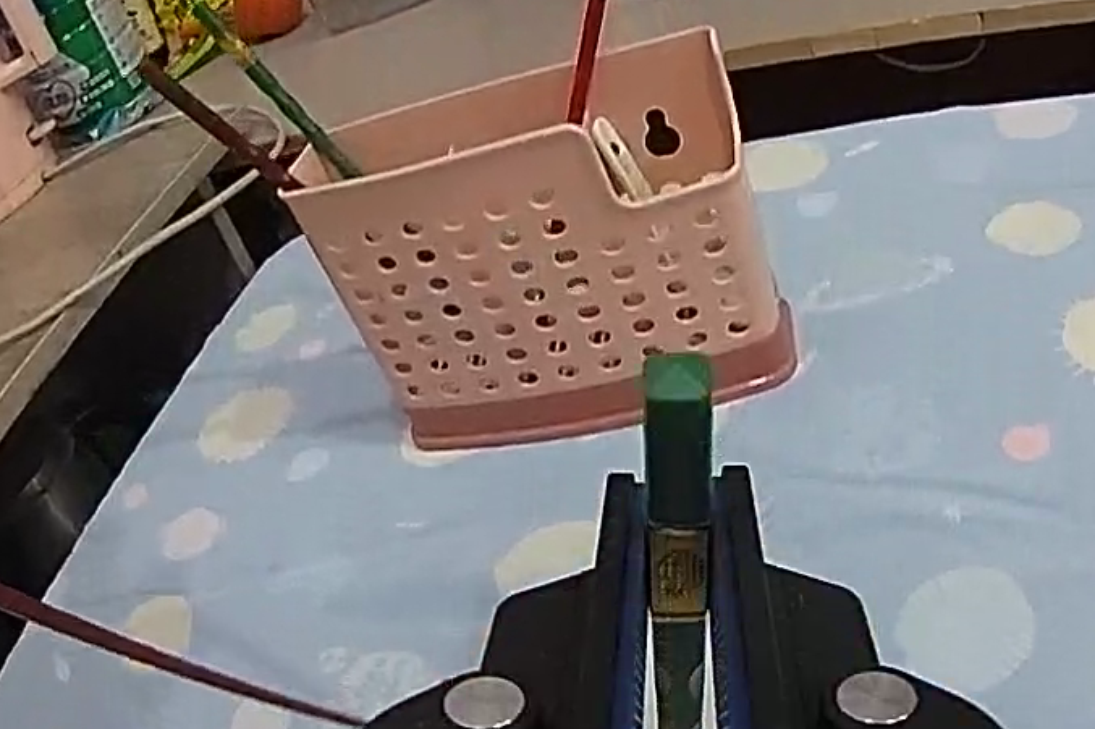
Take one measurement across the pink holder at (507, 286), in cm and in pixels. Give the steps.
Real span ≈ 15.6 cm
Edges: (492, 83), (583, 431)
Span in pixels = √((583 − 492)² + (431 − 83)²) = 360 px
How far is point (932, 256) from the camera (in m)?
0.470
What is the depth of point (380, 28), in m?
0.875
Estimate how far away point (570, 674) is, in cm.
8.2
